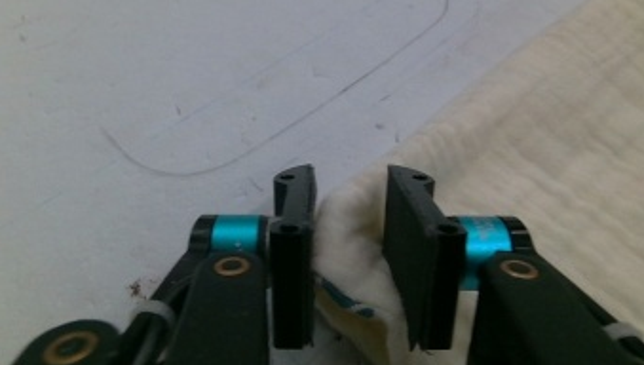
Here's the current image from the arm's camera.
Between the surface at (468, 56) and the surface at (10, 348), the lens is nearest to the surface at (10, 348).
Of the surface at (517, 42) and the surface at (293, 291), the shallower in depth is the surface at (293, 291).
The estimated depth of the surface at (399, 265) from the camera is 8.8 cm.
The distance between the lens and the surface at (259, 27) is 15.6 cm.
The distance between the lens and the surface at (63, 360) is 5.1 cm.
